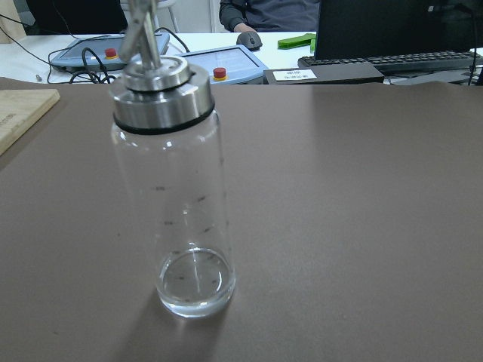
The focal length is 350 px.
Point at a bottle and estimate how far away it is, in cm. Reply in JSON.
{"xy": [164, 132], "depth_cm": 16.7}
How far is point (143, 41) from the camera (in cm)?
16.0
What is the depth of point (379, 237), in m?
0.304
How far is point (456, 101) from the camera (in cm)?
50.4
